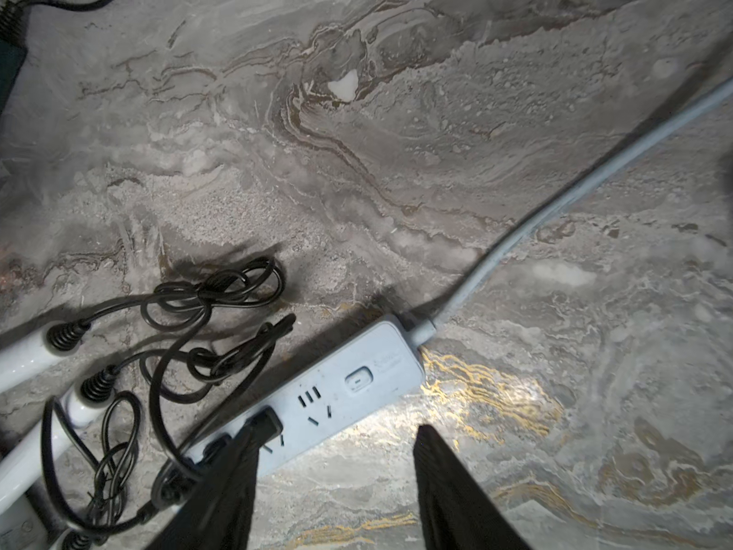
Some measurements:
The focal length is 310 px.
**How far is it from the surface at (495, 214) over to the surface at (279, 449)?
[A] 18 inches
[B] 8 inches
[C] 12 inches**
[B]

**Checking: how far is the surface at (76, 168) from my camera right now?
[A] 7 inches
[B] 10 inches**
[B]

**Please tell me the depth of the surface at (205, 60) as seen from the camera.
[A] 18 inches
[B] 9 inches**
[B]

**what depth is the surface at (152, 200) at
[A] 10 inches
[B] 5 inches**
[A]

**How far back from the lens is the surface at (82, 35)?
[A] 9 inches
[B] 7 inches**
[A]

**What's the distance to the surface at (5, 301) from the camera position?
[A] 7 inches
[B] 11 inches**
[B]

